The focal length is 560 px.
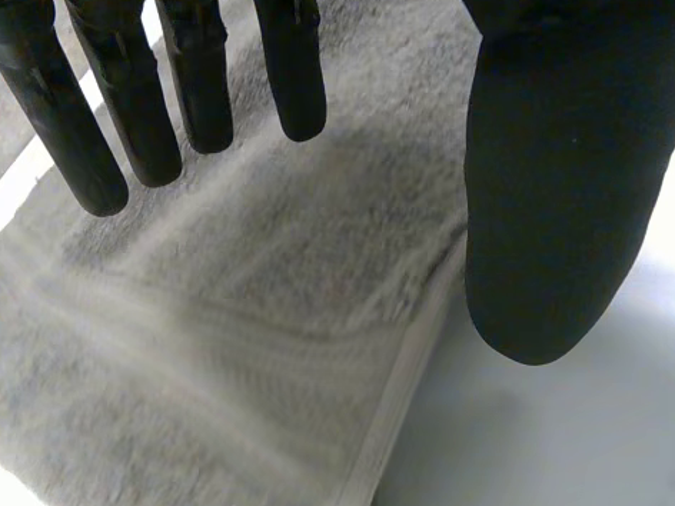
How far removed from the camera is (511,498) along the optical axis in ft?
0.751

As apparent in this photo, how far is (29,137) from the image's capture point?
57.5 centimetres

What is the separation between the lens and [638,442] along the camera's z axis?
0.226 metres

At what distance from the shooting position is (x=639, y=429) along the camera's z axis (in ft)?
0.748

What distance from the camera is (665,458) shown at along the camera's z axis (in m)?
0.220

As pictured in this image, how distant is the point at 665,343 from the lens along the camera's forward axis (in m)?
0.241

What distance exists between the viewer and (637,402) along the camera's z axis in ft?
0.766

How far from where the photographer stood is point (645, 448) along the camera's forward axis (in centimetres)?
22.4

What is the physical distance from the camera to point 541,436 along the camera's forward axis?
238 millimetres
